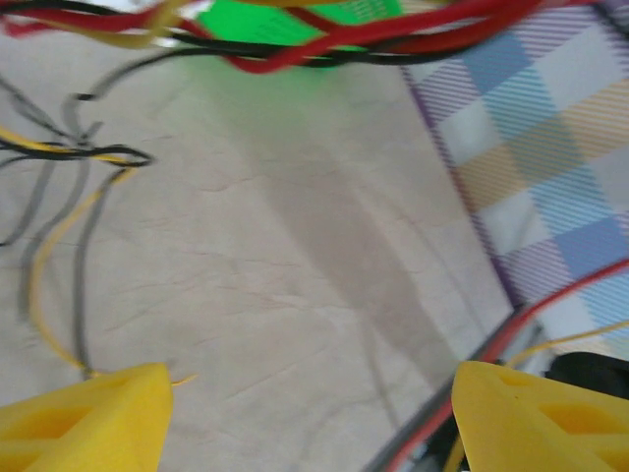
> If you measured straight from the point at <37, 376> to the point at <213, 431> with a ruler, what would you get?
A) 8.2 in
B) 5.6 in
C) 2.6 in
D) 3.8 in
D) 3.8 in
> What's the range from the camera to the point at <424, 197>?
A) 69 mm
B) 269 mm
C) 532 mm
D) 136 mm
C) 532 mm
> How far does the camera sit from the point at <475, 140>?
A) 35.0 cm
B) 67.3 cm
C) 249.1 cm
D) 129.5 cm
B) 67.3 cm
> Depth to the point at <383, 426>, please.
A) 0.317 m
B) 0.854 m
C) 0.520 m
A) 0.317 m
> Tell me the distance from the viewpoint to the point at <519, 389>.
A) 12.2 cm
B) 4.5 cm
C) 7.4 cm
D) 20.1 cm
C) 7.4 cm
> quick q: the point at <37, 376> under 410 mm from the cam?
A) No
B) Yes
B) Yes
